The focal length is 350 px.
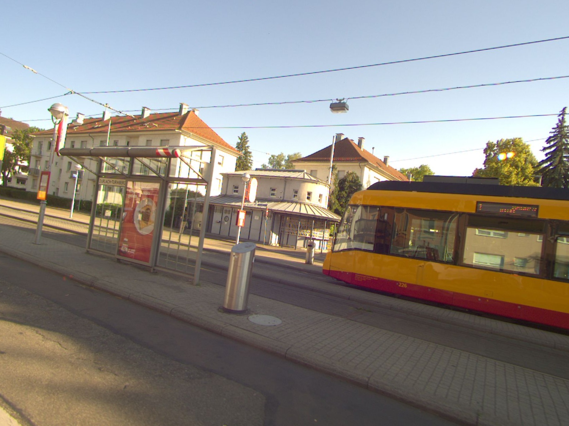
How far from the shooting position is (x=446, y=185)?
9303mm

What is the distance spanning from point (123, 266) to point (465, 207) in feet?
27.5

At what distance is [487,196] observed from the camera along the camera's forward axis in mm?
8782

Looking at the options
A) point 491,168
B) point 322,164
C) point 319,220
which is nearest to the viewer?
point 319,220

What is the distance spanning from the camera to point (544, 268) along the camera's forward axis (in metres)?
7.84

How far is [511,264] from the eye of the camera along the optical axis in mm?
8234

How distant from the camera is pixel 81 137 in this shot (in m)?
48.8

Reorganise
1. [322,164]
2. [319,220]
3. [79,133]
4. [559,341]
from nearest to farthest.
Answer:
[559,341] → [319,220] → [322,164] → [79,133]

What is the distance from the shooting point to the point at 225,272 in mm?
10303

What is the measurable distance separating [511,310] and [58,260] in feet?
33.9

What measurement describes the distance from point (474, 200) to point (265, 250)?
16.3 metres

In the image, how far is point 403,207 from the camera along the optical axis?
962 centimetres

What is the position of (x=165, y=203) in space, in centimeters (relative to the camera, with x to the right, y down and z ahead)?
(-265, -21, 779)

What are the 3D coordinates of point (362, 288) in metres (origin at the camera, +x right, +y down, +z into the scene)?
(2.53, 2.36, 11.35)

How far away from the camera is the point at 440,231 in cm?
906

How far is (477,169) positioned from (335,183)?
15.2m

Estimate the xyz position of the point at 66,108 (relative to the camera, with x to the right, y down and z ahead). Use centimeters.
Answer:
(-630, -292, 1011)

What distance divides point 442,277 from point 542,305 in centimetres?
207

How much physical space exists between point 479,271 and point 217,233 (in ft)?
76.7

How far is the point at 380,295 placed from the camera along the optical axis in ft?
31.5

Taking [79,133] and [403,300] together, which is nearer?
[403,300]

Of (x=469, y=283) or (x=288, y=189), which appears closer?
(x=469, y=283)
